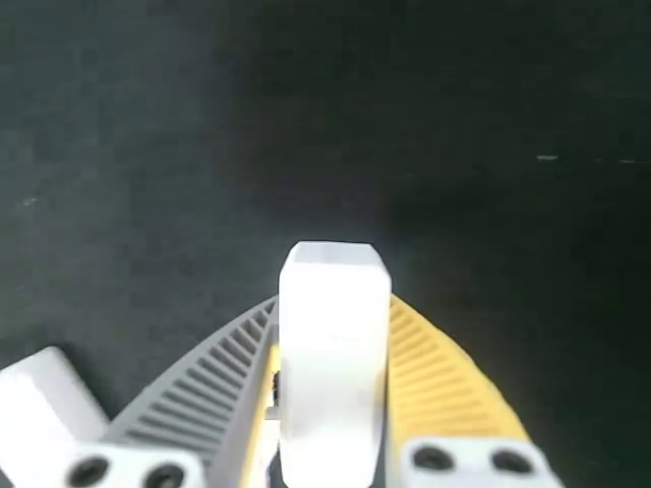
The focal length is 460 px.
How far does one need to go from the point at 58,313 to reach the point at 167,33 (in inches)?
4.01

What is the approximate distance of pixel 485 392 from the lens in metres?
0.089

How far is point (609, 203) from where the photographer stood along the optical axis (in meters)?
0.134

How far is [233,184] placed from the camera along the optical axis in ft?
0.473

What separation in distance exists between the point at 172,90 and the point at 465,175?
9.0cm

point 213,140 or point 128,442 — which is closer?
point 128,442

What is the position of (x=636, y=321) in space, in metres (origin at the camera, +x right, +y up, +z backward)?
(0.099, -0.026, -0.143)

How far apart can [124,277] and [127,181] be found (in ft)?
0.108

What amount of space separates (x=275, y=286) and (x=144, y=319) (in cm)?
4.8

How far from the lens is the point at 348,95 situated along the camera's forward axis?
0.134 m

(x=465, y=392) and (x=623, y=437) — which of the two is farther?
(x=623, y=437)

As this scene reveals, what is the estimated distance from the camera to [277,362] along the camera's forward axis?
0.110m

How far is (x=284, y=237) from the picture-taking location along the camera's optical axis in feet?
0.483

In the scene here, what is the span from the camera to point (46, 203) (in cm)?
15.2

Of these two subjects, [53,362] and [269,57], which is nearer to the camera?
[269,57]

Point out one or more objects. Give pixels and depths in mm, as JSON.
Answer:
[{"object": "white block-shaped connector", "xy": [335, 356], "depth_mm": 103}]

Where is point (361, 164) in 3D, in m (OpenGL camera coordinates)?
(0.014, 0.022, -0.139)

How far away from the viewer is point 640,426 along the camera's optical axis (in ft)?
0.502
